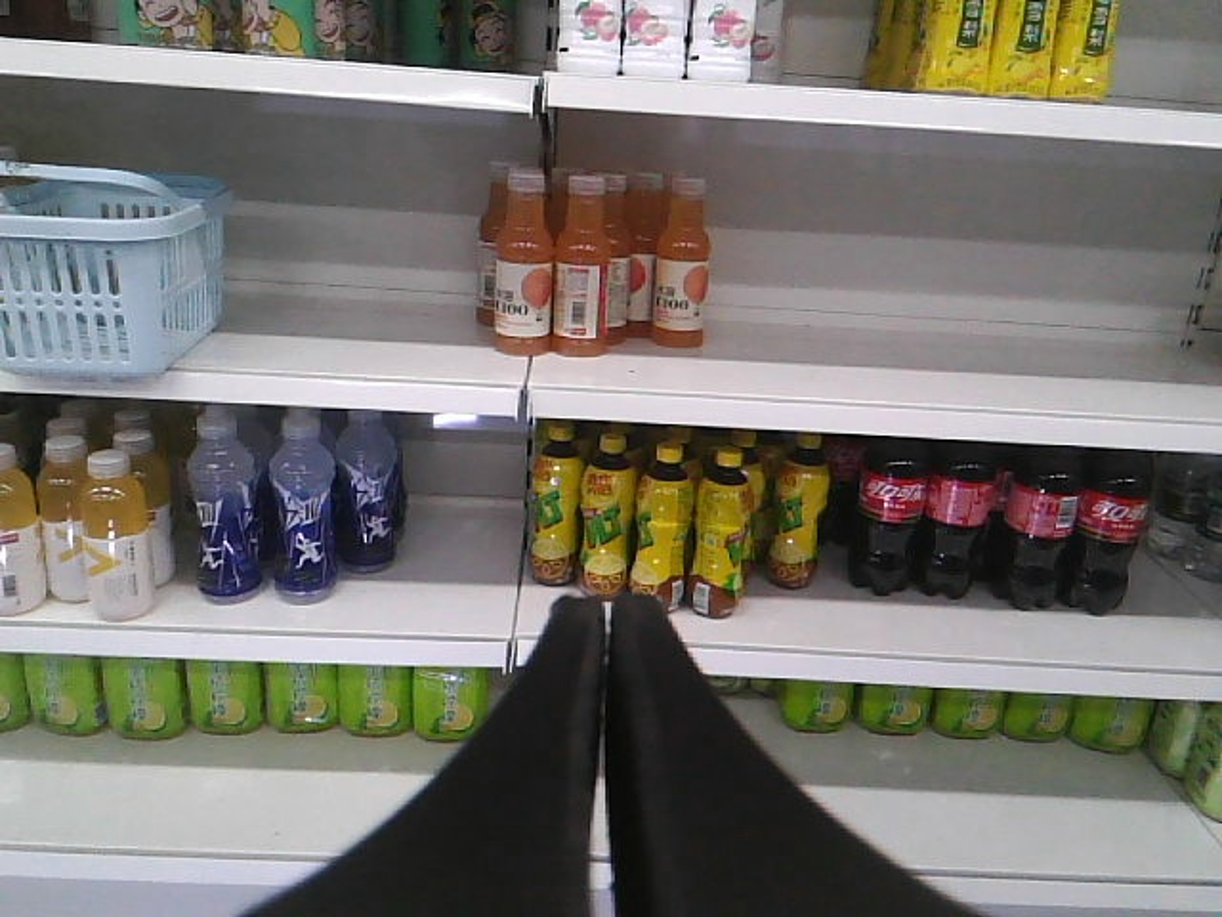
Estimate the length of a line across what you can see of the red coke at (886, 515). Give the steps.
Physical span: about 7.4 cm
Opposite edges: (859, 511), (919, 521)
Span in pixels = sqrt((919 - 859)^2 + (521 - 511)^2) = 61 px
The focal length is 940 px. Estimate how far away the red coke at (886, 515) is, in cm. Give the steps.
Depth = focal length * physical span / span in pixels = 940 * 7.4 / 61 = 114.0 cm
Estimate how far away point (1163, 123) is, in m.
0.864
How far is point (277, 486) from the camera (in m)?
1.059
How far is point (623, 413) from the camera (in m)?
0.964
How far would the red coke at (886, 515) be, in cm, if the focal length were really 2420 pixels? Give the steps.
Depth = focal length * physical span / span in pixels = 2420 * 7.4 / 61 = 293.6 cm
